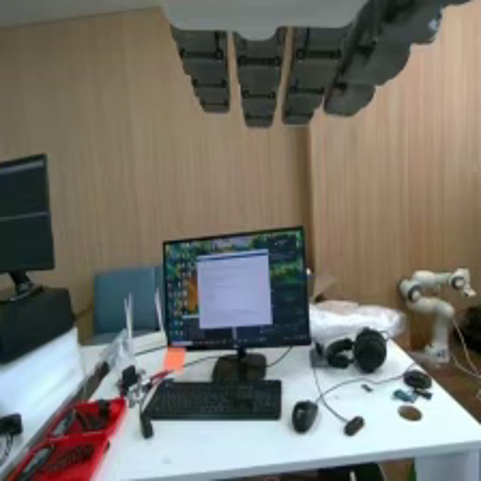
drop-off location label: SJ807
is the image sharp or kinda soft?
It's a bit soft and low-res, so fine details like the on-screen text can't be read.
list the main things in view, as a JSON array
["monitor", "second monitor", "keyboard", "mouse", "headphones", "red tray", "white desk", "blue chair", "white robot arm", "cables", "orange sticky note"]
what length is the monitor located at <237, 288>
Answer in centimeters. Answer in JSON.
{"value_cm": 53.0}
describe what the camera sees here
A white desk with a computer setup and assorted gear in a wood-panelled room, with a white robot arm off to the right and dark gripper-like parts hanging into the top of the frame.
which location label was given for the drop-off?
SJ807
